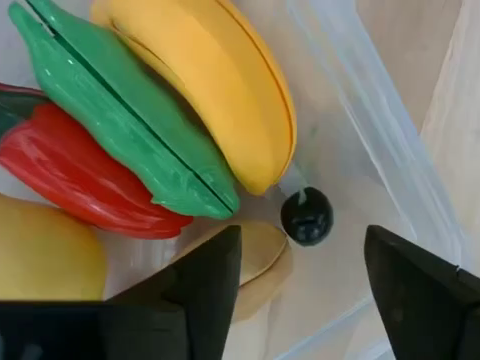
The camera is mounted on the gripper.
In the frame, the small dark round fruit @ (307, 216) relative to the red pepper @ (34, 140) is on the right.
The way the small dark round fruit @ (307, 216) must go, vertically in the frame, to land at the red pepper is up.
